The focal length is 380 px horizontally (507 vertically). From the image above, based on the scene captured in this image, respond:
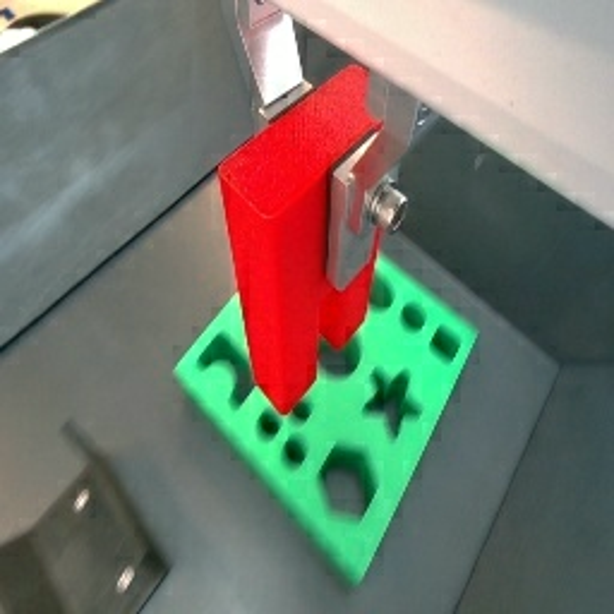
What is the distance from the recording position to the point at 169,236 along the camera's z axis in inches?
20.21

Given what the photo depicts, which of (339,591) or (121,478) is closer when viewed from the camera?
(339,591)

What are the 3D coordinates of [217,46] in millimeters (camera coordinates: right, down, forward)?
(-126, -296, 563)

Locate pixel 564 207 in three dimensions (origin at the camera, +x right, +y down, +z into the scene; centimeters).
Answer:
(27.2, -7.7, 38.1)

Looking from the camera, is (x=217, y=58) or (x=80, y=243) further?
(x=217, y=58)

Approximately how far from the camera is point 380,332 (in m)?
0.40

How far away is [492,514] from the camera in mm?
371

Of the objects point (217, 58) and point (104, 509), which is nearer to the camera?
point (104, 509)

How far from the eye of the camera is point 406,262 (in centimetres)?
50.1

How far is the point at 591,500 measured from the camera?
319 millimetres

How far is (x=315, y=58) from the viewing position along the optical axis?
51.0 centimetres

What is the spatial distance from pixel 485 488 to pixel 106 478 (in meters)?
0.37

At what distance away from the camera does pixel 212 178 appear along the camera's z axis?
56.1 cm

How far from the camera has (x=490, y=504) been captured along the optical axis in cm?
37.5

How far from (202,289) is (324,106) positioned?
0.38 meters

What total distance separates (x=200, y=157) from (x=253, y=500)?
373 mm

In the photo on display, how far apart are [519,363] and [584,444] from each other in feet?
0.33

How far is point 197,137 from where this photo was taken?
0.55 metres

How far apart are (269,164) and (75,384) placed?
405mm

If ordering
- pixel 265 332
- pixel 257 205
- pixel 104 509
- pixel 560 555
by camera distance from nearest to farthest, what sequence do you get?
1. pixel 257 205
2. pixel 265 332
3. pixel 560 555
4. pixel 104 509

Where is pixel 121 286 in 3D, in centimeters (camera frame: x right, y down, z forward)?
(-22.9, -2.0, 47.8)

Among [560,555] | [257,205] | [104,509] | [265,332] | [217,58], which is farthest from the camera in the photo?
[217,58]

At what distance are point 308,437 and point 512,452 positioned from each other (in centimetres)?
22.5
